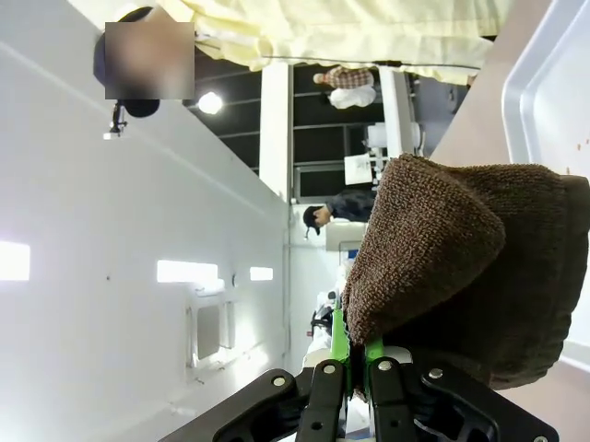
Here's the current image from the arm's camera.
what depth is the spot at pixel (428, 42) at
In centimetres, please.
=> 53.2 cm
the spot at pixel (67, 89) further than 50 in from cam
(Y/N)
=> Y
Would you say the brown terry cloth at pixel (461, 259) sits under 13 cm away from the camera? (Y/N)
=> Y
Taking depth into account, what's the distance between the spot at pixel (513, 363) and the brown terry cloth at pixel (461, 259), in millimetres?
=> 72 mm
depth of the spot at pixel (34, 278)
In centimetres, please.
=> 132.0 cm
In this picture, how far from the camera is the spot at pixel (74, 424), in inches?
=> 54.5 in
